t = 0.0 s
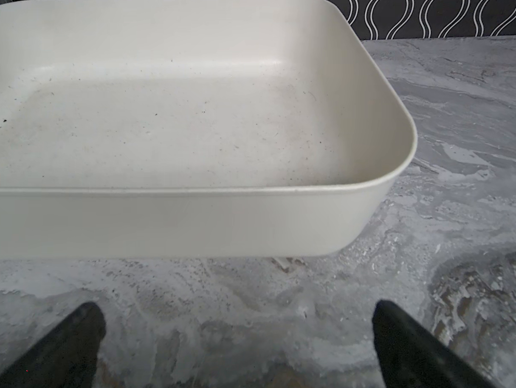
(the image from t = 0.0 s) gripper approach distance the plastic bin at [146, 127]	20.1 cm.
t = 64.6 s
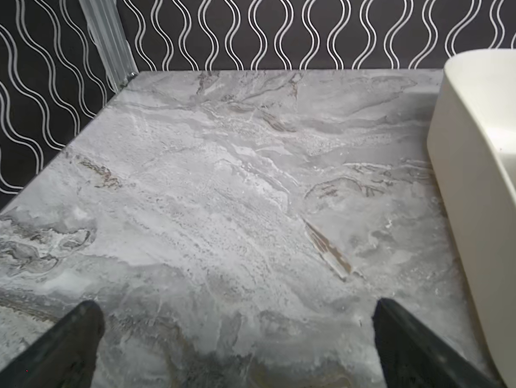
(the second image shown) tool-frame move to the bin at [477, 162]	Right 13.9 cm, up 1.1 cm, forward 8.1 cm.
